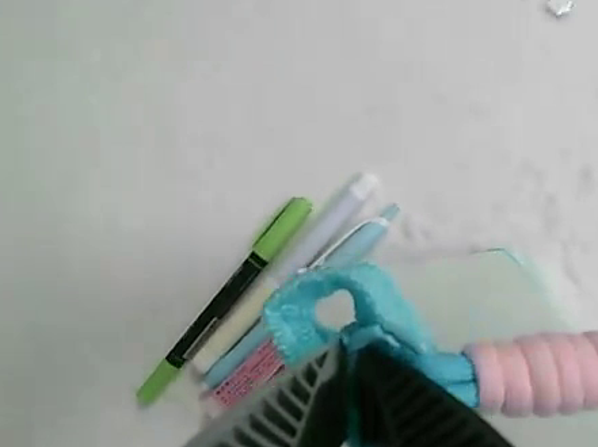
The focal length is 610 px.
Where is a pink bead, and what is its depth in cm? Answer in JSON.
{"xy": [552, 370], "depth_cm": 12.0}
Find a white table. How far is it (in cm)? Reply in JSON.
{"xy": [153, 72], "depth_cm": 35.2}
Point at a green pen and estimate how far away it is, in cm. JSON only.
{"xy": [225, 295], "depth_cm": 31.6}
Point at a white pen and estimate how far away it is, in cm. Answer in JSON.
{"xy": [335, 220], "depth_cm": 31.9}
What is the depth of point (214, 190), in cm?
33.6
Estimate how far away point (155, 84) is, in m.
0.351
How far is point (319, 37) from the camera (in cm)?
34.1
